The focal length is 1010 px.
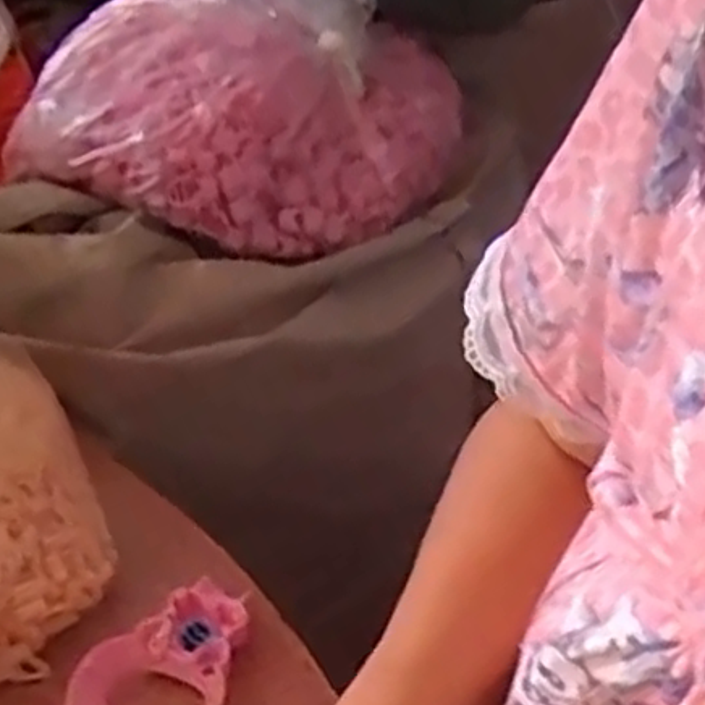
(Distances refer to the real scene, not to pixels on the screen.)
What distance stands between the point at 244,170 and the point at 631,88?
0.353 metres

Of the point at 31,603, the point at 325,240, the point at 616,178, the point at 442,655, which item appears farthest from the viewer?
the point at 325,240

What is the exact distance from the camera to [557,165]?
13.00 inches

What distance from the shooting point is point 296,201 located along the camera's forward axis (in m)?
0.635

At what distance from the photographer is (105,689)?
41.2 cm

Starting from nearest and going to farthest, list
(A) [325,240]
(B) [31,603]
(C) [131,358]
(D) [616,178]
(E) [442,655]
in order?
(D) [616,178], (E) [442,655], (B) [31,603], (C) [131,358], (A) [325,240]

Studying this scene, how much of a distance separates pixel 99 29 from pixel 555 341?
516mm

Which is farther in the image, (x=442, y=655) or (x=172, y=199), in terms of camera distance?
(x=172, y=199)

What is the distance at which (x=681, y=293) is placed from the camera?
0.250 m

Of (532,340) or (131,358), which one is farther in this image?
(131,358)

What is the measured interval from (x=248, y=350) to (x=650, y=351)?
36.1 centimetres

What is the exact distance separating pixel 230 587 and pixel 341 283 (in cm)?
23.4

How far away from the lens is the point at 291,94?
642mm

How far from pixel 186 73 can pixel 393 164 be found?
142mm

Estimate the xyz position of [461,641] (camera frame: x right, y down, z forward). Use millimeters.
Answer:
(36, 96, 333)

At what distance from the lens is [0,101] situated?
81.2 cm

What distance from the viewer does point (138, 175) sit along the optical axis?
61.1 centimetres

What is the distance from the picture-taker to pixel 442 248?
681 mm

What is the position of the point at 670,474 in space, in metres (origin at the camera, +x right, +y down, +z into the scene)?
(0.077, 0.030, 0.246)

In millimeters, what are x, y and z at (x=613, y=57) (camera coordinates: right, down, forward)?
(76, -85, 302)

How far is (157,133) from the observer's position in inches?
24.20

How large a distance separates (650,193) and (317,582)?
0.545m

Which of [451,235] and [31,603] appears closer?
[31,603]
